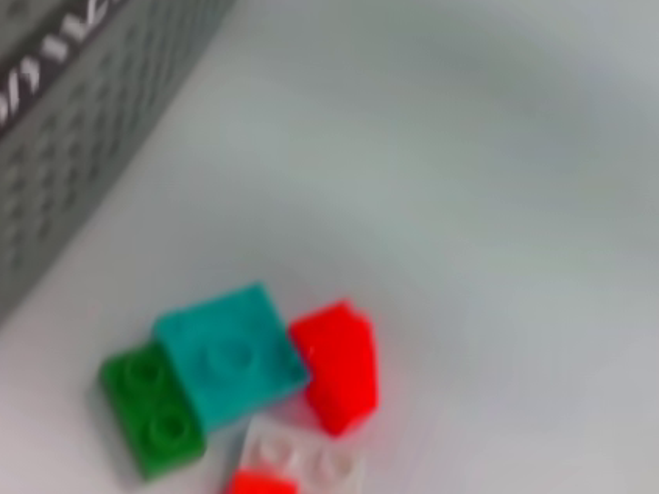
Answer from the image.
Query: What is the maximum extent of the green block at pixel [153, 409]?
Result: around 32 mm
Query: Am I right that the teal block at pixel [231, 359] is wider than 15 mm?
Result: yes
